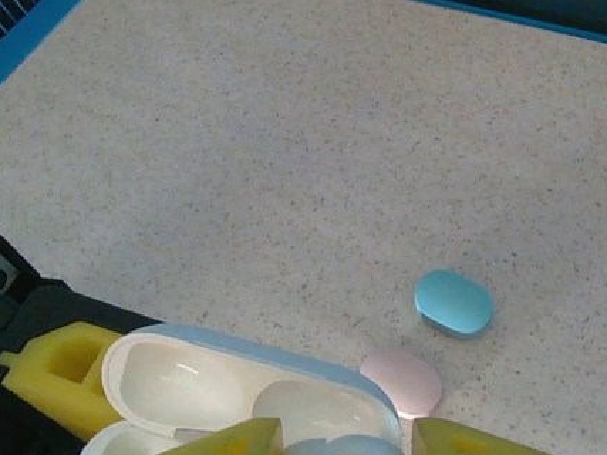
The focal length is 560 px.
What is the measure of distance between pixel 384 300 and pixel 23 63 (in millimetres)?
532

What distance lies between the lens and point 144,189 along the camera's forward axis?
1.795ft

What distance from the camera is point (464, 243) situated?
450 millimetres

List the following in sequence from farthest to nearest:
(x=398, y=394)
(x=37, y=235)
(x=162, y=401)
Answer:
(x=37, y=235) > (x=398, y=394) > (x=162, y=401)

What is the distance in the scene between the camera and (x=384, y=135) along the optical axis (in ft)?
1.715

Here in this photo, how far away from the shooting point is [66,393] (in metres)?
0.123

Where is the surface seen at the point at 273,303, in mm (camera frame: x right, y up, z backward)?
(-24, -62, -458)

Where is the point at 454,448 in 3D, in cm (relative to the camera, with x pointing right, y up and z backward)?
(2.1, -3.1, -7.6)

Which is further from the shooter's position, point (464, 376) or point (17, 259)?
point (464, 376)

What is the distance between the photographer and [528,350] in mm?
396

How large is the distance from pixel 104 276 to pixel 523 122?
403 mm

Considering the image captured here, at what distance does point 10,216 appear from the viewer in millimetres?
564

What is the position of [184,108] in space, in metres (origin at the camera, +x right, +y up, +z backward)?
(-0.124, 0.124, -0.592)

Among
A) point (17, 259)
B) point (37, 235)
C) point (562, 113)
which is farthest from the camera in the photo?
point (37, 235)

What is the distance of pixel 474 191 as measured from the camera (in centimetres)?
47.3

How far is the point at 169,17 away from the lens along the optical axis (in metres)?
0.675

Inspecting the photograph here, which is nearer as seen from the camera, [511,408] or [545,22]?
[511,408]

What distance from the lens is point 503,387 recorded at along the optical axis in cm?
38.7

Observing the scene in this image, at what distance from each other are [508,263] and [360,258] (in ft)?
0.391

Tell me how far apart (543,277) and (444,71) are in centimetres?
23.7

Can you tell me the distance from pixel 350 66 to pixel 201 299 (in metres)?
0.283

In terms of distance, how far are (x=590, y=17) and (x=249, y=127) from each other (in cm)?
36.0

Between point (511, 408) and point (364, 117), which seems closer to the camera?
point (511, 408)
